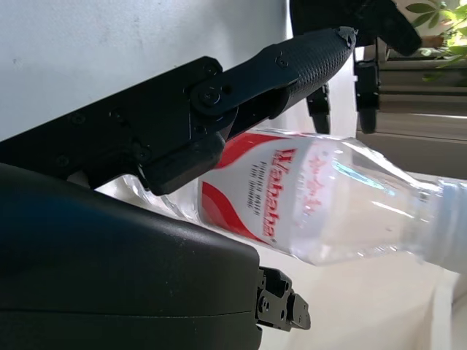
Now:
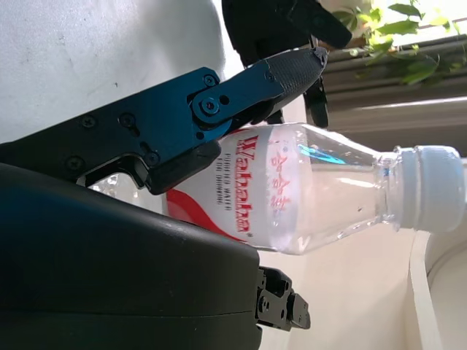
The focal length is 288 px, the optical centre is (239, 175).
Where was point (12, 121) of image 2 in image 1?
[85, 94]
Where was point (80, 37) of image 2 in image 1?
[153, 20]
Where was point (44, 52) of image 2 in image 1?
[120, 33]
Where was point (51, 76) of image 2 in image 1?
[122, 55]
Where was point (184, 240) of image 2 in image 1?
on the gripper
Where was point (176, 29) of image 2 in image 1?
[242, 16]
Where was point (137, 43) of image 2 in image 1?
[203, 28]
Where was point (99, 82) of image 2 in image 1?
[162, 64]
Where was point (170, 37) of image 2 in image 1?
[235, 24]
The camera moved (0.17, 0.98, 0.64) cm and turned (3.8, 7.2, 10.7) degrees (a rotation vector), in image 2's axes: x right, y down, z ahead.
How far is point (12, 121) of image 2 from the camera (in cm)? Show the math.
Match in image 1: (85, 94)
Lens distortion: small
Without the rotation = (85, 94) rotated by (-3.8, -7.2, -10.7) degrees = (26, 144)
Disparity in y = 144 - 121 = 23 px
Pixels from centre = 144 - 175 = -31 px
Depth = (focal length · move down - pixels from centre · move ahead) / disparity = (288 · 0.98 - (-31) · 0.64) / 23 = (282.24 - (-19.84)) / 23 = 302.08 / 23 = 13.1 cm
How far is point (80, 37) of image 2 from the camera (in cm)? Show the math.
Match in image 1: (153, 20)
Lens distortion: small
Without the rotation = (153, 20) rotated by (-3.8, -7.2, -10.7) degrees = (89, 59)
Disparity in y = 59 - 37 = 22 px
Pixels from centre = 59 - 175 = -116 px
Depth = (focal length · move down - pixels from centre · move ahead) / disparity = (288 · 0.98 - (-116) · 0.64) / 22 = (282.24 - (-74.24)) / 22 = 356.48 / 22 = 16.2 cm
